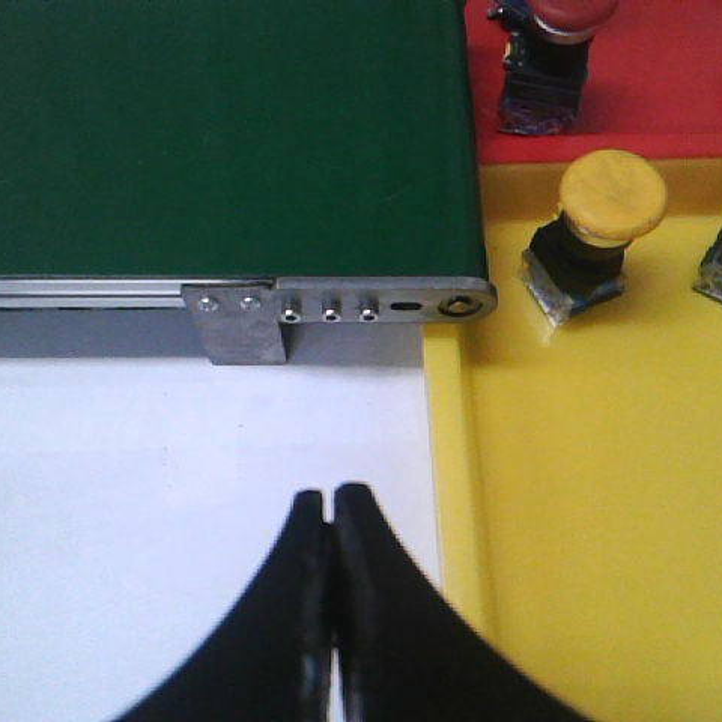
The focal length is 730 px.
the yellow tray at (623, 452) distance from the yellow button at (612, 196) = 0.106 m
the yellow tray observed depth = 0.303 m
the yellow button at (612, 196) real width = 0.037 m
